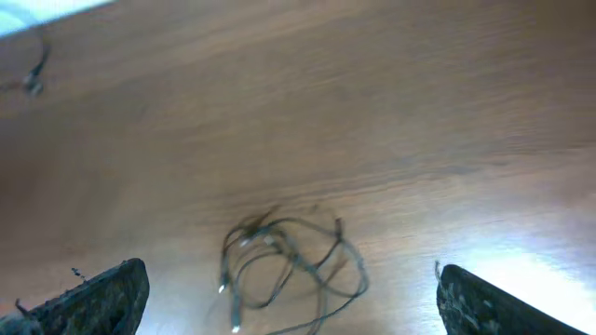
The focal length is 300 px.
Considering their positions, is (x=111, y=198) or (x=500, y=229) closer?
(x=500, y=229)

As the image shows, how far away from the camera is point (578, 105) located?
41.2 cm

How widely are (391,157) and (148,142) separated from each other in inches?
15.34

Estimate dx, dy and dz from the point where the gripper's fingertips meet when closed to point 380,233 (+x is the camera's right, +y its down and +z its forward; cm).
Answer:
(12.4, 6.1, 34.4)

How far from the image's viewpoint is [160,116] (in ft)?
1.638

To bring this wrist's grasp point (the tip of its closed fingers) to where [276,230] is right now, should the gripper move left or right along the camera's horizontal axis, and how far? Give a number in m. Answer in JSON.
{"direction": "left", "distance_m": 0.029}

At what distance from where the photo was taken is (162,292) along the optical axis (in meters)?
0.480

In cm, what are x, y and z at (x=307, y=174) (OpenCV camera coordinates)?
(1.9, 1.1, 45.9)

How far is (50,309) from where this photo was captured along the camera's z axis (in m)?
0.063

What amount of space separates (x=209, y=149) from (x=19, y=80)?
391 millimetres

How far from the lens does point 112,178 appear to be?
50.5 cm

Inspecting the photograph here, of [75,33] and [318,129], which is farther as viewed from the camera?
[75,33]

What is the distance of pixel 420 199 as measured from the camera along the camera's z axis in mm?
434

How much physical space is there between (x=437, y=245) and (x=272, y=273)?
0.798 feet

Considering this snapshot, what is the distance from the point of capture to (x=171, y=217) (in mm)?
486

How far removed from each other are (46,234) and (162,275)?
228mm

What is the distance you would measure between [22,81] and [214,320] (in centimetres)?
54.5

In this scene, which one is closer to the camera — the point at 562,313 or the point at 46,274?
the point at 562,313

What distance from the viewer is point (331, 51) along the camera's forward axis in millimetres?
465

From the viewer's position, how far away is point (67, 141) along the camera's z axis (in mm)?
522

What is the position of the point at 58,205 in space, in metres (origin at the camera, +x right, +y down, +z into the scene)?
(-0.410, 0.066, 0.516)

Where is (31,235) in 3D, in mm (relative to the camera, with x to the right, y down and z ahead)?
(-459, 120, 520)

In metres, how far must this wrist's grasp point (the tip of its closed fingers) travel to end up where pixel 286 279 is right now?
0.384

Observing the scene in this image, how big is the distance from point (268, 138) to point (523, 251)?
39.5 centimetres

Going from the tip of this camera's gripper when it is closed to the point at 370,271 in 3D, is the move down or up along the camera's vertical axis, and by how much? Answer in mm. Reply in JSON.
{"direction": "down", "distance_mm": 117}
